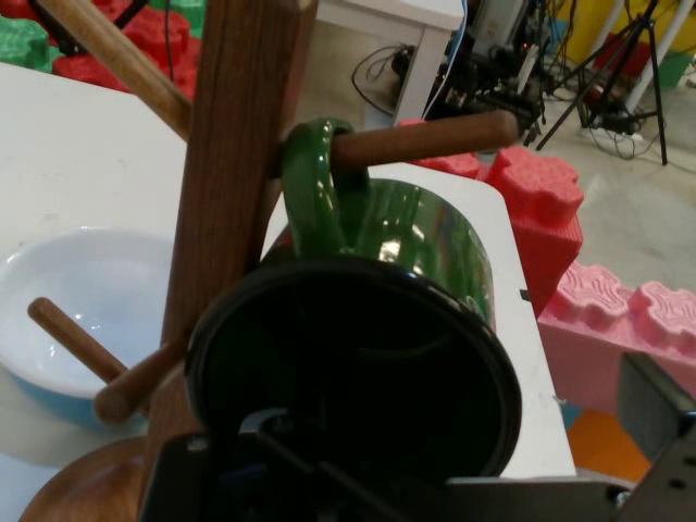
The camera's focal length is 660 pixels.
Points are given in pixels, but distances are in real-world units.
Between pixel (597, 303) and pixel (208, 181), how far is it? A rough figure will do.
89 cm
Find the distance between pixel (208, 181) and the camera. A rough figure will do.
19 cm
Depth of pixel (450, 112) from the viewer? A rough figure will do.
202 cm
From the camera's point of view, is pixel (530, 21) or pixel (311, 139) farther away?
Pixel (530, 21)
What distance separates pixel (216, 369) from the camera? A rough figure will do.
21 cm
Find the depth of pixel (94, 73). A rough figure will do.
83 cm
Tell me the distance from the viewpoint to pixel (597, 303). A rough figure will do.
98 cm
